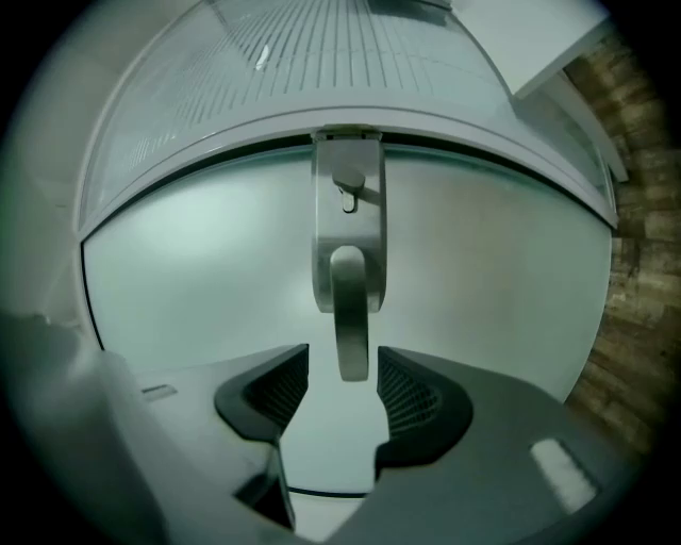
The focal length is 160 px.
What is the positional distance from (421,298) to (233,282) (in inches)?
8.30

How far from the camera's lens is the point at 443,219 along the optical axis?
14.6 cm

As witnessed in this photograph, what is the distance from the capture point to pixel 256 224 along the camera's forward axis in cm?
15.7

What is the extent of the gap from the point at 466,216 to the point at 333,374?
23.4 centimetres

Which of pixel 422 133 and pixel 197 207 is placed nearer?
pixel 422 133

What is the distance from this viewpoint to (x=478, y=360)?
16.0cm

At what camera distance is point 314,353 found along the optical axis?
0.557 ft

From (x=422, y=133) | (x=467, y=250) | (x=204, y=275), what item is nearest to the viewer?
(x=422, y=133)

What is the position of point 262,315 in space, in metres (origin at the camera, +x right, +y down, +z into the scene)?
(-0.092, 0.053, 0.168)

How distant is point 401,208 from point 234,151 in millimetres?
190

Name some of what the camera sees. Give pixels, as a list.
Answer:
- lever handle [348, 286]

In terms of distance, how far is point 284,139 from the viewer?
12.8 centimetres

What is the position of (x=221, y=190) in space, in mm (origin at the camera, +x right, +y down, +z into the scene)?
(-146, -96, 155)

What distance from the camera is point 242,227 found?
0.159 m

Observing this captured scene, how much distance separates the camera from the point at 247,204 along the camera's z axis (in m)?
0.156

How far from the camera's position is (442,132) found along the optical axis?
0.108 m

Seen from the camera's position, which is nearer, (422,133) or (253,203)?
(422,133)

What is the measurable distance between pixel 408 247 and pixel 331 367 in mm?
159
